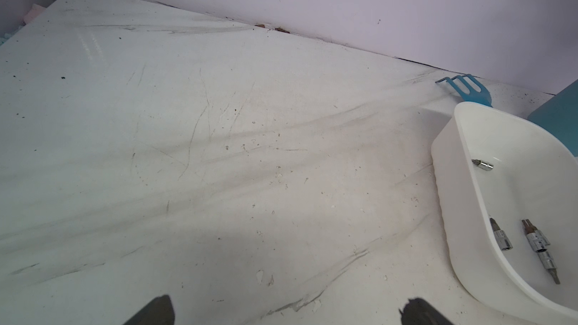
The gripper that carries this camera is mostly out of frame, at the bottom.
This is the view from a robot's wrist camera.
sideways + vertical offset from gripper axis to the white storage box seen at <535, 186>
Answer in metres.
Right 0.339 metres / down 0.076 metres

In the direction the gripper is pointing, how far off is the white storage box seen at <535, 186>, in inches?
Around 8.9 inches

